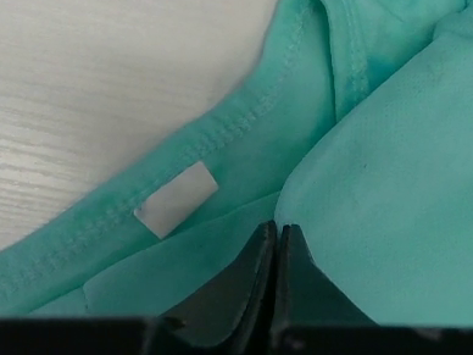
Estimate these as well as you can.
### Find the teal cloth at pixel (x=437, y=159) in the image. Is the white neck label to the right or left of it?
left

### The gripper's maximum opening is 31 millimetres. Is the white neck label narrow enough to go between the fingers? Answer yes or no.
yes

